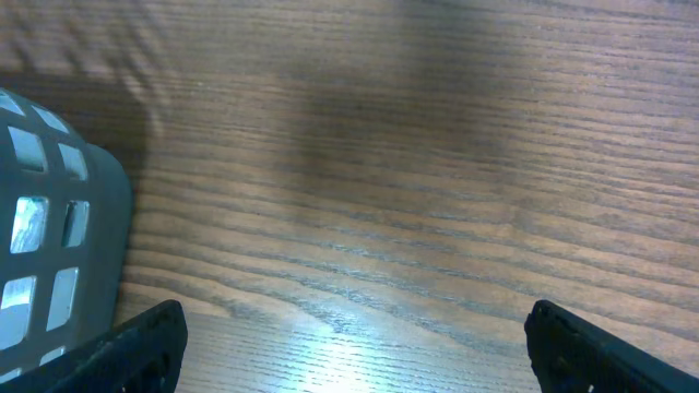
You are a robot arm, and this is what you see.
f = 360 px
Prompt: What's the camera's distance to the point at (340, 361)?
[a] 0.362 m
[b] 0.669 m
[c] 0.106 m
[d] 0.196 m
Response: [d]

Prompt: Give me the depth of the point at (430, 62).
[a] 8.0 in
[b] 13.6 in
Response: [a]

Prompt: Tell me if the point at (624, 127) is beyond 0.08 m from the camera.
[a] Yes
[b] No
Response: [a]

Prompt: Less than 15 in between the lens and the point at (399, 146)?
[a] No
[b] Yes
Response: [b]

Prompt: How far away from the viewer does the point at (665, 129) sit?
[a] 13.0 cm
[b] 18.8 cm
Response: [b]

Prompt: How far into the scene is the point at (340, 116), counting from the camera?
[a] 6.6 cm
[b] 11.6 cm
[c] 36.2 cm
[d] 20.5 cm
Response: [d]

